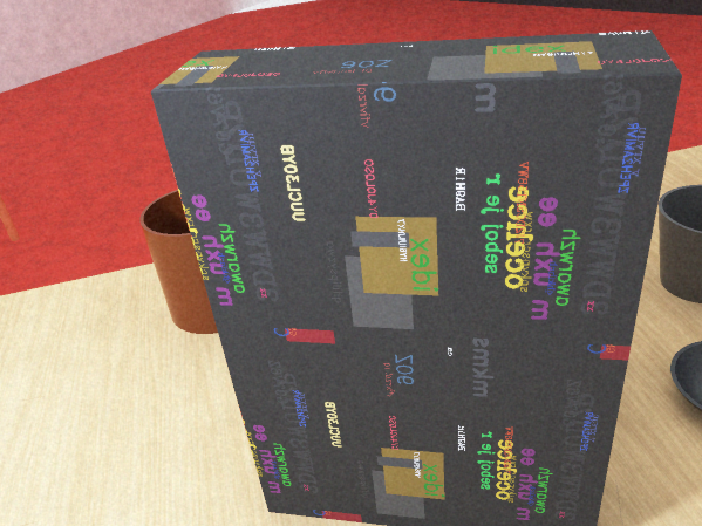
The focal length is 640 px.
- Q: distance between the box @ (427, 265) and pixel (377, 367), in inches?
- 2.8 in
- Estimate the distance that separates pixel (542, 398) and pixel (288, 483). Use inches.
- 6.8 in
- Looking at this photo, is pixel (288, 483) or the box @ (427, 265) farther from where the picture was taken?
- pixel (288, 483)
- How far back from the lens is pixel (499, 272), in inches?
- 11.1 in
